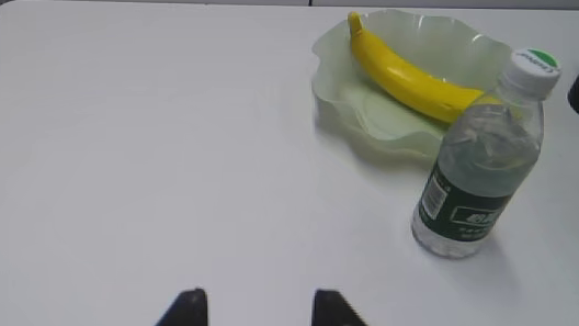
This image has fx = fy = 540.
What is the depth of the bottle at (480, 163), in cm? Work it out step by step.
True size ≈ 16.5 cm
Edge pixels: (426, 247), (551, 56)
Apparent size = √((551 − 426)² + (247 − 56)²) = 228 px
Distance = focal length × true size / apparent size = 540 × 16.5 / 228 = 39.1 cm
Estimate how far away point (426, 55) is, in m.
0.60
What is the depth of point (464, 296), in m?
0.41
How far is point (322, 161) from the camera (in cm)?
50.2
